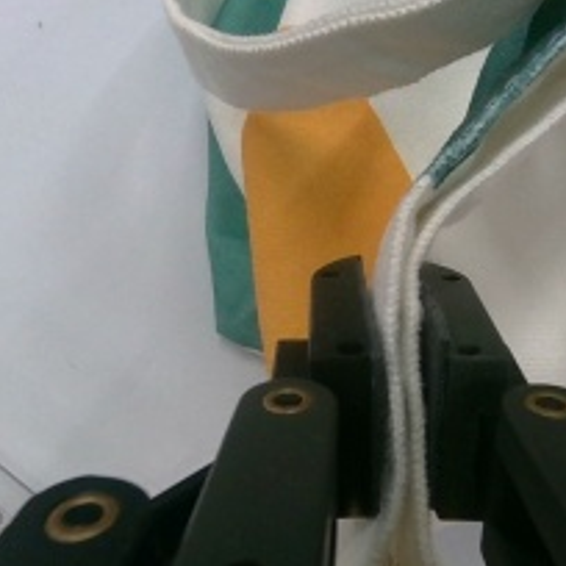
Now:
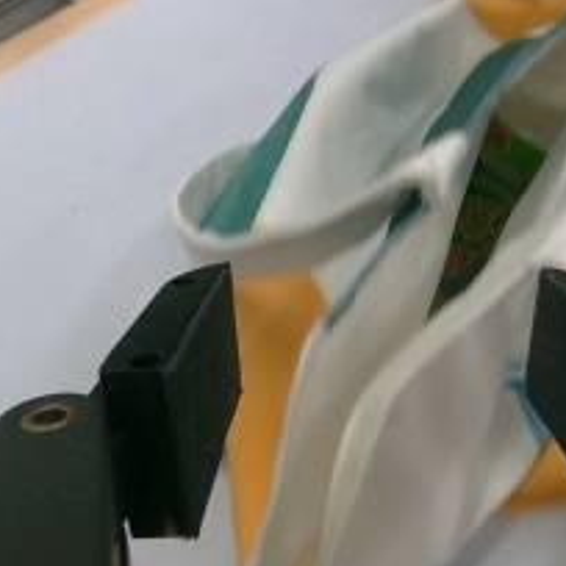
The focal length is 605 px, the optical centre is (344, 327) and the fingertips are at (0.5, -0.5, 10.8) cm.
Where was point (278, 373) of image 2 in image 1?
[322, 247]
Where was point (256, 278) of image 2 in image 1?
[289, 109]
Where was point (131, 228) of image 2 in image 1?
[116, 49]
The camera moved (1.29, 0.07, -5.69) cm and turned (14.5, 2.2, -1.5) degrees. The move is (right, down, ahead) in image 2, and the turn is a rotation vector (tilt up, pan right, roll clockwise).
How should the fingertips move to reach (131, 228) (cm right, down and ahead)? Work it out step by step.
Match in image 1: (116, 49)
Lens distortion: small, but there's too little parallax to triangulate reliably
Depth ≈ 31.0 cm
Right of the camera = (x - centre x) × depth / focal length = (131 - 344) × 31.0 / 605 = -10.9 cm
Down from the camera = (y - centre y) × depth / focal length = (228 - 327) × 31.0 / 605 = -5.1 cm
Offset = (right, down, depth) - fingertips = (-10.9, -5.1, 31.0) - (0.5, -0.5, 10.8) = (-11.4, -4.6, 20.2) cm
Between the fingers? no
